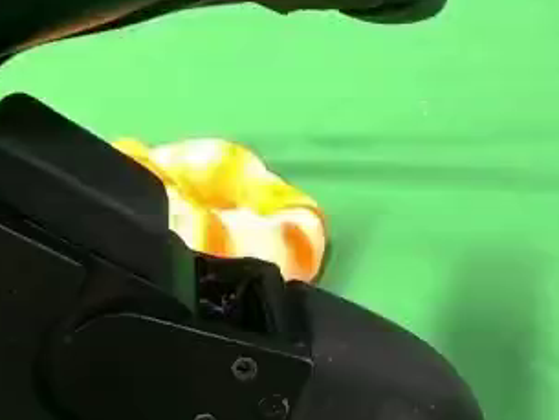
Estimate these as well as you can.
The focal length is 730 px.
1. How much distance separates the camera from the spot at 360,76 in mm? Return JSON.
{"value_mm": 404}
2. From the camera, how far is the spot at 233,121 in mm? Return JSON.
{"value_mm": 379}
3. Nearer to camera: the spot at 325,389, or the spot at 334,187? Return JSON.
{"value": "spot at 325,389"}
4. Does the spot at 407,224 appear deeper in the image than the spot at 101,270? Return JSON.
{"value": true}
